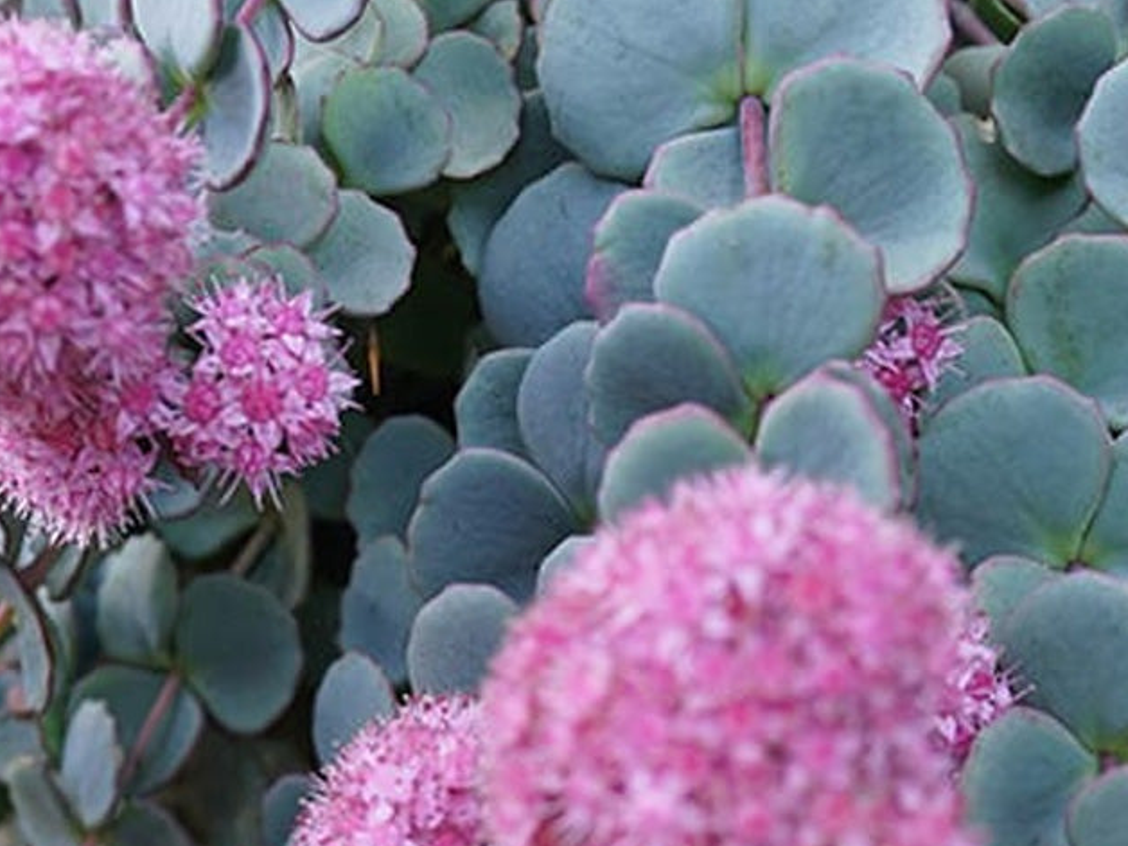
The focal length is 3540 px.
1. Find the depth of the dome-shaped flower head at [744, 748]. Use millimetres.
Somewhere near 276 millimeters.
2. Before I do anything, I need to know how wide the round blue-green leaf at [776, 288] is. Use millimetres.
Probably around 21 millimeters.
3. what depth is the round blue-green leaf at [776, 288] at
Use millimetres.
The depth is 336 millimeters.
